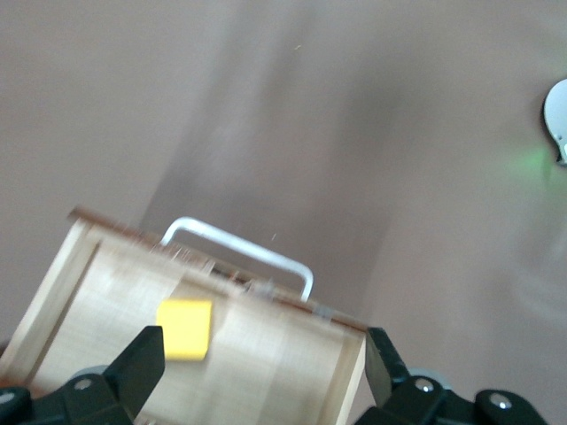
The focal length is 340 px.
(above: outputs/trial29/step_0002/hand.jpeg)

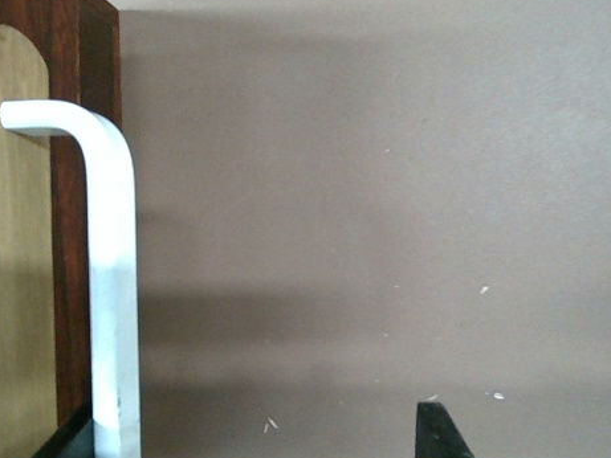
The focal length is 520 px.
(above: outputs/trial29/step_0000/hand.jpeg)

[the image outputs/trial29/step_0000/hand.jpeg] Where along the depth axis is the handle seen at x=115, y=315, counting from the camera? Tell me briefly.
12.4 cm or so.
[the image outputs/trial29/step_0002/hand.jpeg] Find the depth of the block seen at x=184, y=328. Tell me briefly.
Roughly 35.5 cm.
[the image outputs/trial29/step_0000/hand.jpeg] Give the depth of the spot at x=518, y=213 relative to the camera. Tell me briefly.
I'd estimate 25.9 cm.
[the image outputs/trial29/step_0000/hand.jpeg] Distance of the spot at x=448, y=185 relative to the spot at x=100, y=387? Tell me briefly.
About 19.7 cm, straight-line.
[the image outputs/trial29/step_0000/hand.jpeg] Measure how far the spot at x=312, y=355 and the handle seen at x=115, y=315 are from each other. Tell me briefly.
Close to 16.9 cm.
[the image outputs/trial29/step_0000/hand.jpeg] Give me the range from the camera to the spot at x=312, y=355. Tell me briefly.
Roughly 27.8 cm from the viewpoint.
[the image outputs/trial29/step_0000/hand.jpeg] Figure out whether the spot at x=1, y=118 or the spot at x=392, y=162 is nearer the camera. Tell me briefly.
The nearer one is the spot at x=1, y=118.
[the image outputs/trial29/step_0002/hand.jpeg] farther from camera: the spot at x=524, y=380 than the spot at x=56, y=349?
Yes.
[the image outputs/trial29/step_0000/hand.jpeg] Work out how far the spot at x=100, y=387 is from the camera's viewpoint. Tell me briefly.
Looks like 12.5 cm.
